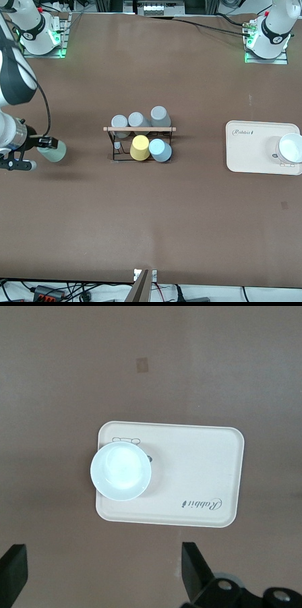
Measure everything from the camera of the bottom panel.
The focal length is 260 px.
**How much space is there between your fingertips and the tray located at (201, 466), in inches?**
17.1

